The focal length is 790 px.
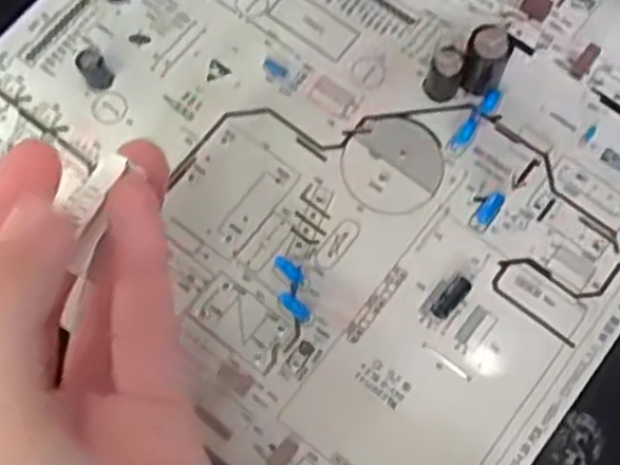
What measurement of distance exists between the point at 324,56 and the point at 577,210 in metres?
0.088

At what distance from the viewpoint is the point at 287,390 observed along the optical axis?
0.211m

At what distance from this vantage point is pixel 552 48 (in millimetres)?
239

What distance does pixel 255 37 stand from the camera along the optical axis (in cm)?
24.2

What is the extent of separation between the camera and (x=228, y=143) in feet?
0.761

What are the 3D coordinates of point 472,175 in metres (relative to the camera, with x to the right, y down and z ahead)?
(0.047, -0.016, 0.228)

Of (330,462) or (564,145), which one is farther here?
(564,145)

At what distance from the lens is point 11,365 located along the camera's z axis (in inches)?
5.43

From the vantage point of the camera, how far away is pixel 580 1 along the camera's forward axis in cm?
24.3

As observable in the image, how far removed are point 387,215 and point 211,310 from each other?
0.056 meters

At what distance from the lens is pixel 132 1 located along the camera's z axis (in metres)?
0.247

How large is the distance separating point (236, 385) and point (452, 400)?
0.058m

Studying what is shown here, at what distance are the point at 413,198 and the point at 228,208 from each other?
5.3 cm

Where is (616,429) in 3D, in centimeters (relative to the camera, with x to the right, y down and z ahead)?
(8.1, 5.2, 20.6)

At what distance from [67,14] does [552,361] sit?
0.178m

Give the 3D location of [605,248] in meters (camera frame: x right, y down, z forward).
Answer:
(0.083, 0.005, 0.220)

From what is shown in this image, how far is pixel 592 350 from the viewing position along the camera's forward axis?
0.212 metres

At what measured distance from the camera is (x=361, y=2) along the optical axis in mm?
244

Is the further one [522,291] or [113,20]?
[113,20]

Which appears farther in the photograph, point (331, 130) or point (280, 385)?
point (331, 130)

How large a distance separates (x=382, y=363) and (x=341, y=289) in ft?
0.076
